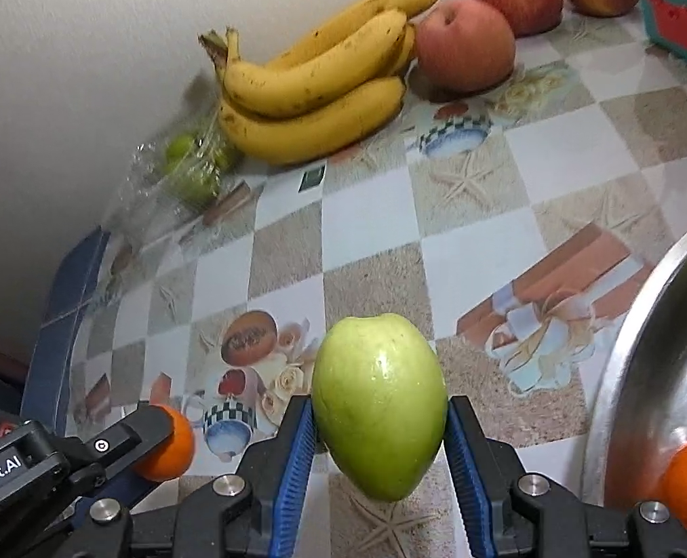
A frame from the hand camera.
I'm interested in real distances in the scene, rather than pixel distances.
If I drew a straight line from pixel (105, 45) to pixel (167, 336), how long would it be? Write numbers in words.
three hundred thirty-eight millimetres

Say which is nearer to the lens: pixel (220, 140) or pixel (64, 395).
pixel (220, 140)

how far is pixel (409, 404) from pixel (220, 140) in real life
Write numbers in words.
three hundred thirty-two millimetres

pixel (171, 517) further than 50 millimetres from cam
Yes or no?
yes

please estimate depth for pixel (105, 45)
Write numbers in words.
three hundred sixty-one millimetres

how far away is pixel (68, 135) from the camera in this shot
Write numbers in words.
four hundred fifty-five millimetres

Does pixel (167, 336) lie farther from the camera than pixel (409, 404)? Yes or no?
yes

